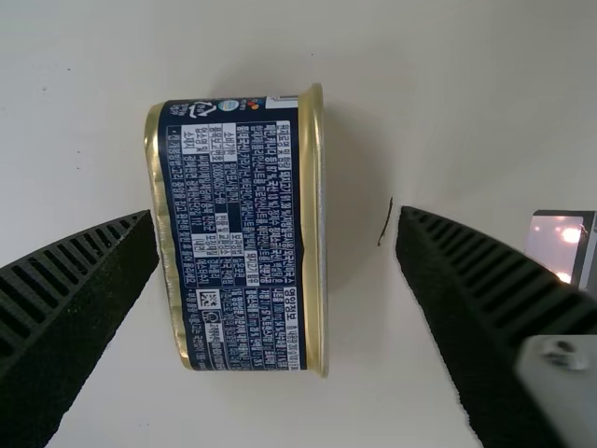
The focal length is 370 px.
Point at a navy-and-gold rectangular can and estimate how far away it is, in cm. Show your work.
Pixel: (233, 271)
Edge pixels: (233, 99), (239, 371)
Span in the image = sqrt((239 - 233)^2 + (371 - 99)^2) = 272 px
Physical span: about 8.8 cm
Distance from the camera = focal length * physical span / span in the image = 370 * 8.8 / 272 = 12.0 cm
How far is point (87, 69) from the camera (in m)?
0.143
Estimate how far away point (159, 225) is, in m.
0.109
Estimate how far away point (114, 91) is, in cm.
14.6
